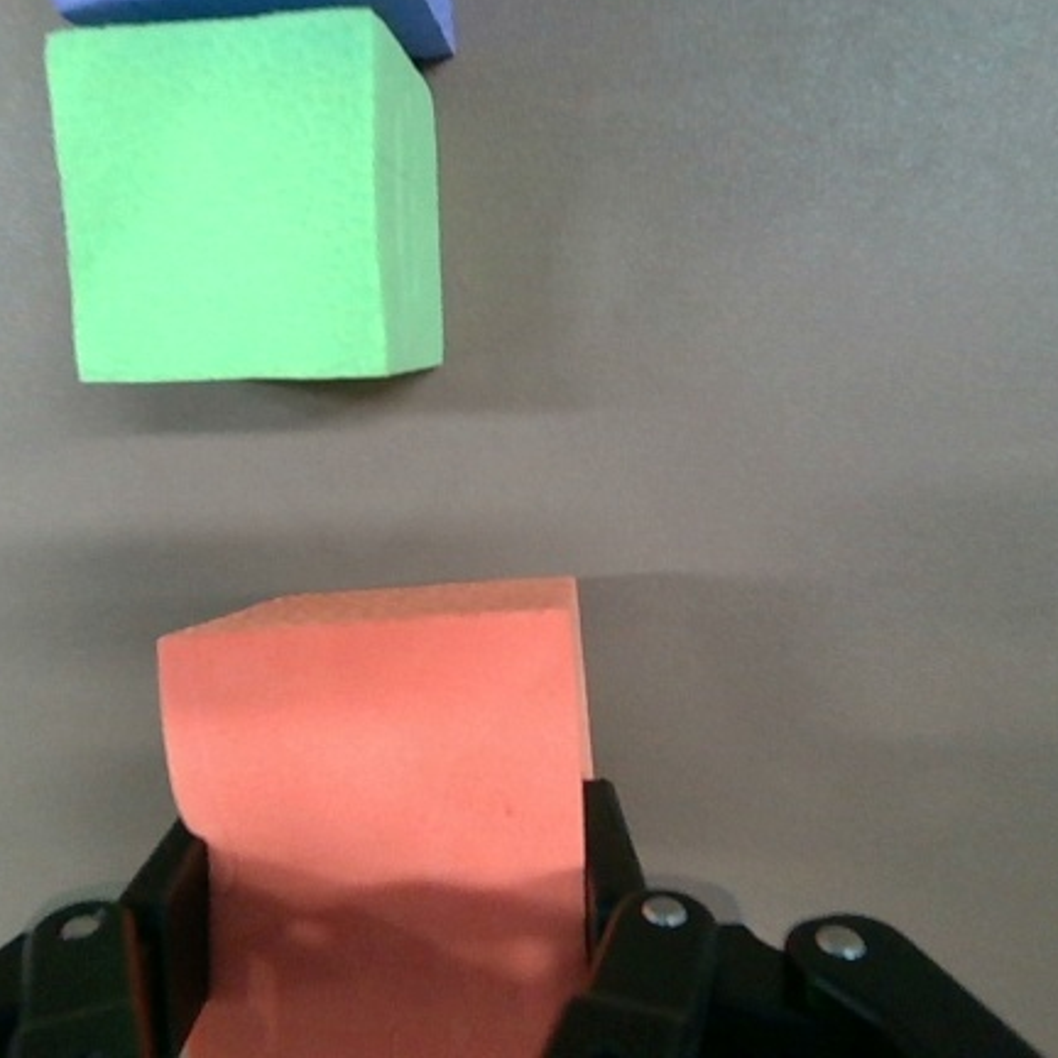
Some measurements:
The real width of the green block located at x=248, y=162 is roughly 7 centimeters.
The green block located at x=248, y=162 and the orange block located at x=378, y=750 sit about 9 centimeters from each other.
